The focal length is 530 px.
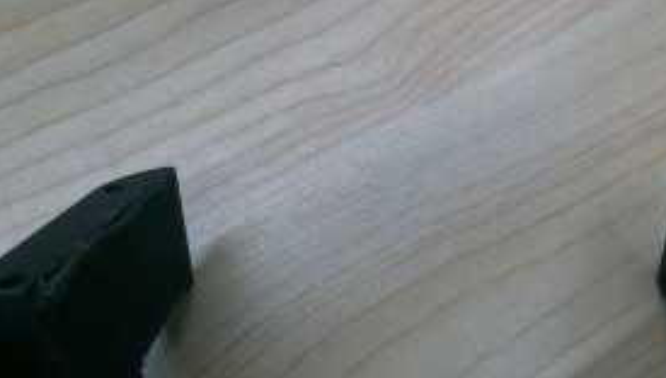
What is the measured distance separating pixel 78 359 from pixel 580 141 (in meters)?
0.099

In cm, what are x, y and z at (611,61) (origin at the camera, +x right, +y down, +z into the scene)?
(6.5, -3.0, 11.6)

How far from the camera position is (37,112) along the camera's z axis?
0.122 meters

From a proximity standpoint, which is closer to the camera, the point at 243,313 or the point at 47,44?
the point at 243,313

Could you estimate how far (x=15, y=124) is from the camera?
121mm

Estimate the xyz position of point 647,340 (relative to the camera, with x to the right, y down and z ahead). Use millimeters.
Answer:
(58, 28, 91)

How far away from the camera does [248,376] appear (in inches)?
3.74

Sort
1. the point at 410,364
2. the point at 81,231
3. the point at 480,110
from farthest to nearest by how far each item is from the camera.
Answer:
the point at 480,110, the point at 410,364, the point at 81,231

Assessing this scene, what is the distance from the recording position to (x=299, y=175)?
4.35 inches

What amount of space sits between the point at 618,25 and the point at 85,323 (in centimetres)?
12.5

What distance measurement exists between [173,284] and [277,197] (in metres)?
0.030

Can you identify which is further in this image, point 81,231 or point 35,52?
point 35,52

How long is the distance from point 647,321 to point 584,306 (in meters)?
0.012

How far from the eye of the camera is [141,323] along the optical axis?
7.7 centimetres

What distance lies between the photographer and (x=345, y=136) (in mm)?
113

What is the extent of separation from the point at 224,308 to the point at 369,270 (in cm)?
2.8

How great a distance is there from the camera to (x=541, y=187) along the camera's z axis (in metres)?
0.105

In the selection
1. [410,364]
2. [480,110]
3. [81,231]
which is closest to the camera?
[81,231]

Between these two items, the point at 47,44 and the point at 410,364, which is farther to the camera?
the point at 47,44

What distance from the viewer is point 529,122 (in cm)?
11.1

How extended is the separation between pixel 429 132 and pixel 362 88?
0.018 m

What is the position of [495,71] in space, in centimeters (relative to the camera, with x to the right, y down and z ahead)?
(3.7, -2.7, 11.7)

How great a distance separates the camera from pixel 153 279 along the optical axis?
8.1cm
